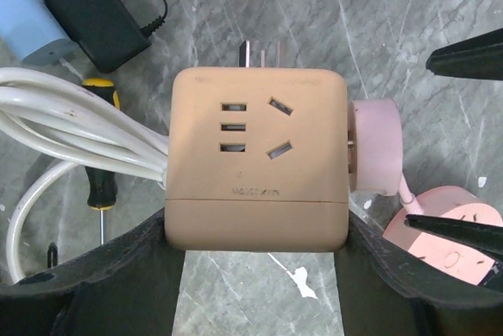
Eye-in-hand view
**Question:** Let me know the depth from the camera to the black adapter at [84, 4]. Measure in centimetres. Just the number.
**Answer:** 21.0

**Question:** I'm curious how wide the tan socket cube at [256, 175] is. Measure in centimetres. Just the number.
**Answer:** 5.4

